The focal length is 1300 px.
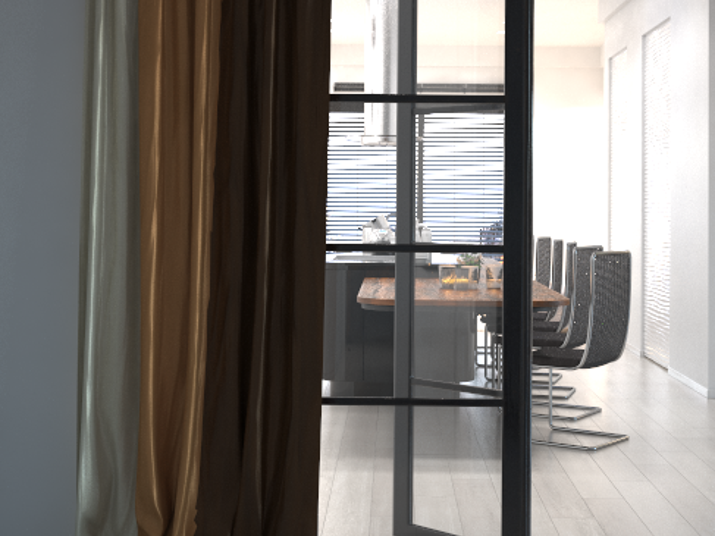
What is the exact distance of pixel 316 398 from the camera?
4.06 metres

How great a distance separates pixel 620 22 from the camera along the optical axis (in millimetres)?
11863

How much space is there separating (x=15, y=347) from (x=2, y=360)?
0.06 meters

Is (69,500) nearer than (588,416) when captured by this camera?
Yes

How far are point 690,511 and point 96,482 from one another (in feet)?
8.31

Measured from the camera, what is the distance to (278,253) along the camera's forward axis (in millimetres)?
4148

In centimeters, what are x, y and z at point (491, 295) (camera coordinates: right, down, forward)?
(46, 9, 447)

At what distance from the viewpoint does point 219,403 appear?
417 centimetres

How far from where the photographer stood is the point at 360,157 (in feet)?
14.6

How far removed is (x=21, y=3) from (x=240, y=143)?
2.87 feet

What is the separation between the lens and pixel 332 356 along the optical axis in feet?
14.7

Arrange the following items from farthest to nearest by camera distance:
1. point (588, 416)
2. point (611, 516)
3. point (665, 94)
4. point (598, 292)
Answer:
1. point (665, 94)
2. point (588, 416)
3. point (598, 292)
4. point (611, 516)

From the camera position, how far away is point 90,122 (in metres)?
4.21

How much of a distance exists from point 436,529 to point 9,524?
4.63 ft

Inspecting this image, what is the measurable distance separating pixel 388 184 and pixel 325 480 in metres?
1.03

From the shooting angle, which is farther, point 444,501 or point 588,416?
point 588,416

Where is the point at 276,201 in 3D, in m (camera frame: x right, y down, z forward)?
(-0.26, -0.21, 4.14)

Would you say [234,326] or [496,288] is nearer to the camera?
[234,326]

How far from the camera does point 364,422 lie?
4.50 meters

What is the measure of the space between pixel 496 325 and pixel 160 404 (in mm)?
1161

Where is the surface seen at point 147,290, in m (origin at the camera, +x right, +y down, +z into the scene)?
(-0.66, 0.07, 4.13)

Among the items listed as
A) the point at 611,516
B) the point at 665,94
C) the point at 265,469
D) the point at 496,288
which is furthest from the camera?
the point at 665,94

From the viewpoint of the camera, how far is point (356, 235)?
14.7 ft
